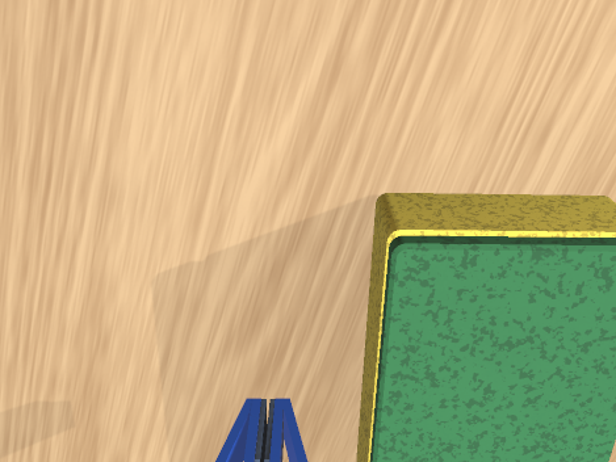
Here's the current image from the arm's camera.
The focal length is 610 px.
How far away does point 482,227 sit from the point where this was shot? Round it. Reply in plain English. The camera is separated from point 482,227 by 14 cm.
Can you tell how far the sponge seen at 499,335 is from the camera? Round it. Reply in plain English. Measured from the camera, the sponge seen at 499,335 is 15 cm away.
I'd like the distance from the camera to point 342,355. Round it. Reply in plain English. Point 342,355 sits 19 cm from the camera.
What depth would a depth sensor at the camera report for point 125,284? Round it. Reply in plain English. The distance from the camera to point 125,284 is 17 cm.
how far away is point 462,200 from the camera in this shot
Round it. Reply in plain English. The estimated depth of point 462,200 from the camera is 16 cm.
